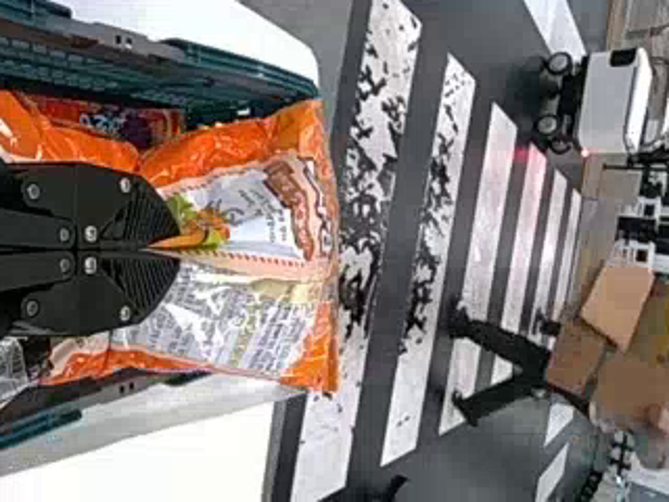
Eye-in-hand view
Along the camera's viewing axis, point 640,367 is one hundred ninety-three centimetres out.
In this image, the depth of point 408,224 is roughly two hundred thirty-three centimetres.
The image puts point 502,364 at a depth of three hundred ninety-four centimetres.
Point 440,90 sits two hundred forty-one centimetres from the camera.
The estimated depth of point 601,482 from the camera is one thousand fifteen centimetres.
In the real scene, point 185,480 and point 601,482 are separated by one thousand two hundred forty-two centimetres, point to point.
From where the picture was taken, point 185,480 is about forty-nine centimetres away.
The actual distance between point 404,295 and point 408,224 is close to thirty-eight centimetres.
